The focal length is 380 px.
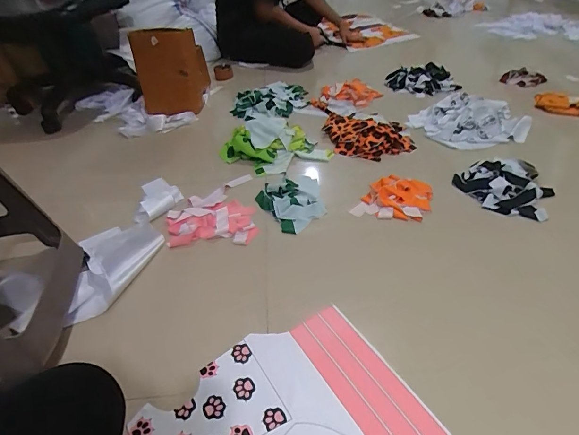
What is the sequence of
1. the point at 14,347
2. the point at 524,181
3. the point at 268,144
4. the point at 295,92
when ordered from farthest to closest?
the point at 295,92 → the point at 268,144 → the point at 524,181 → the point at 14,347

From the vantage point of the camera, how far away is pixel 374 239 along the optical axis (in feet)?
2.73

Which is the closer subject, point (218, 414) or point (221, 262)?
point (218, 414)

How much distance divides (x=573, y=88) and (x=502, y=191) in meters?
1.17

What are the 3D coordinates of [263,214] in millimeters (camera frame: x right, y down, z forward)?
(-62, -7, 915)

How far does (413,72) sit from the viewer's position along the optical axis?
56.34 inches

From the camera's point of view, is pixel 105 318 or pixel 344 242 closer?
pixel 105 318

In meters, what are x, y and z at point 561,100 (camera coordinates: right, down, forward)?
(0.854, -0.367, 1.184)

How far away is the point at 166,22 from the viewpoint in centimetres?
165.3

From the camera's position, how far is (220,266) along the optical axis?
2.657 ft

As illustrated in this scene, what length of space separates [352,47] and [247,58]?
1.817 ft

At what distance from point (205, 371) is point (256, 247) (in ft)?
0.95

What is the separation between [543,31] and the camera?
1741 millimetres

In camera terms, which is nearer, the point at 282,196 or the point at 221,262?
the point at 221,262

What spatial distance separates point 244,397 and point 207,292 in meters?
0.24

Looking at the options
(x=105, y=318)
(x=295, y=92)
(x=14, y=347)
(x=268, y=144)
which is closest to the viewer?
(x=14, y=347)

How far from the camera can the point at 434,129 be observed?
1.14m

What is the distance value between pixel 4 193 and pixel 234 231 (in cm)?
44.6

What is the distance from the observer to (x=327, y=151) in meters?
1.15

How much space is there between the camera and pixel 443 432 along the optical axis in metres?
0.54

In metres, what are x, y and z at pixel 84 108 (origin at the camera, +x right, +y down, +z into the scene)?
(-0.813, -0.434, 1.499)

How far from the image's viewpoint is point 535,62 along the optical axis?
1.74 meters

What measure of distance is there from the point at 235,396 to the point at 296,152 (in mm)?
713
